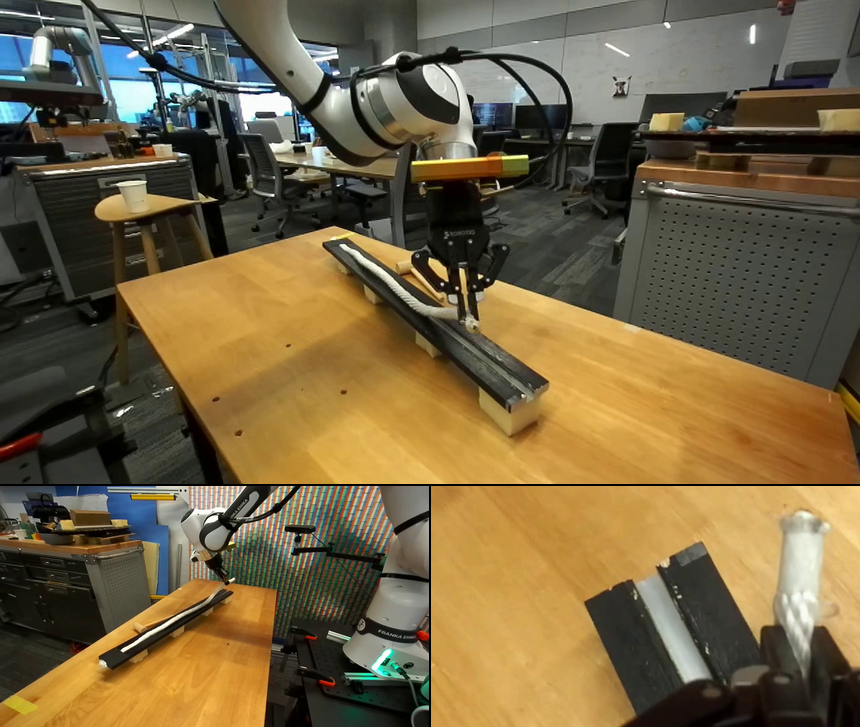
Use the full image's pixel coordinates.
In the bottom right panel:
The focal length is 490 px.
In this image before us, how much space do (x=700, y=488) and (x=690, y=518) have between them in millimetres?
22

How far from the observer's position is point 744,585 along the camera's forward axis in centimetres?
30.0

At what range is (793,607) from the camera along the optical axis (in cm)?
16.2

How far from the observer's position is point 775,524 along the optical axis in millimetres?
307

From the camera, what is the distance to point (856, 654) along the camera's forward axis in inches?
10.93

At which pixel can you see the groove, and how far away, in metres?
[675, 632], 0.241 metres

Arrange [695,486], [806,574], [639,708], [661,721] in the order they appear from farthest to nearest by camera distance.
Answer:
[695,486], [639,708], [806,574], [661,721]

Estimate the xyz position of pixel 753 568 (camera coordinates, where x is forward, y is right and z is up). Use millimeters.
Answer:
(301, 68, 24)

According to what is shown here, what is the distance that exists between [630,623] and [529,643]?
0.304 ft

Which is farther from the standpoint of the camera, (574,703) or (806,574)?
(574,703)

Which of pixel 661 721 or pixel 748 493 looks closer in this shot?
pixel 661 721

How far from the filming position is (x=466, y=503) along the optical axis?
1.124 ft

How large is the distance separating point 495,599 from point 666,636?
5.20 inches

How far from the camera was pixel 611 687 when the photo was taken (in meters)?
0.296

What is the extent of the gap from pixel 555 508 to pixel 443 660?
11.7cm

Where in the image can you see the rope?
[799, 579]

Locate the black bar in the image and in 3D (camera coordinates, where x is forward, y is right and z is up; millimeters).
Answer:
[717,615], at (237, 35, -4)

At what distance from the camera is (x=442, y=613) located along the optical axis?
0.325m

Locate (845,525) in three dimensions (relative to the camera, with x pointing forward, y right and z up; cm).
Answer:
(29.9, 12.7, 5.2)

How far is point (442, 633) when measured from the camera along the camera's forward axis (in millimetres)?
321
